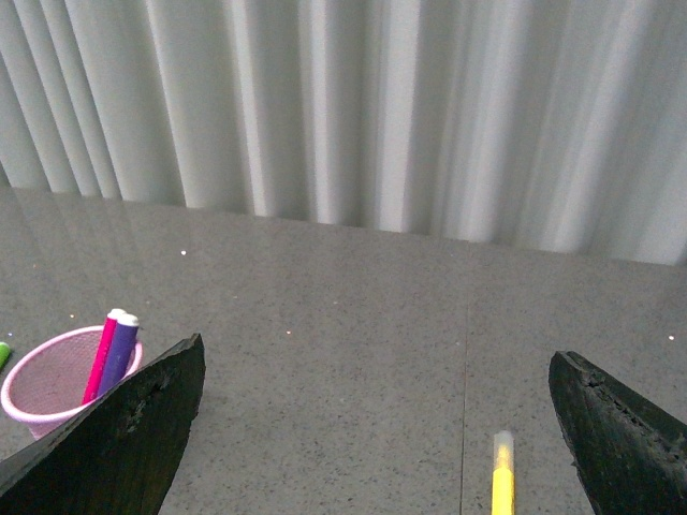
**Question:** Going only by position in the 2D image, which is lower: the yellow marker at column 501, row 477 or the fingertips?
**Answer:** the yellow marker at column 501, row 477

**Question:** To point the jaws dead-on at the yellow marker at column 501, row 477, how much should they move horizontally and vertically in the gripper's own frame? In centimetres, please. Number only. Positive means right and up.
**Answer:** (11.1, -23.1)

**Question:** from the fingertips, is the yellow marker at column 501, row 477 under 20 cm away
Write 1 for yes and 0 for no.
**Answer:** 0

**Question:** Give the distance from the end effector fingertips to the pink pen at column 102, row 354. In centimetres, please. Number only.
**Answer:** 29.0

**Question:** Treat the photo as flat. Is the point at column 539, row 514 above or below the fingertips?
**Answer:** below

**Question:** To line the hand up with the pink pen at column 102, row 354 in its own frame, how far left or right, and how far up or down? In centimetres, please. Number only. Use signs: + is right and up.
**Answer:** (-18.9, -14.8)

